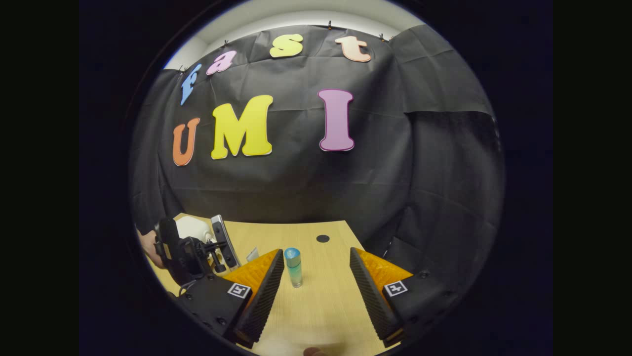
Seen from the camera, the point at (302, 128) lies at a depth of 68 cm.
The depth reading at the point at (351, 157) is 75 cm.
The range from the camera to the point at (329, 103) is 65 cm.
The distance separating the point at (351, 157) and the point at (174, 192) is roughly 108 cm.
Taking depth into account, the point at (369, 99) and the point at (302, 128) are 40 cm apart.
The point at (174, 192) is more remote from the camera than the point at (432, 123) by 14 cm.
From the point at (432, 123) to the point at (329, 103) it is 55 cm.
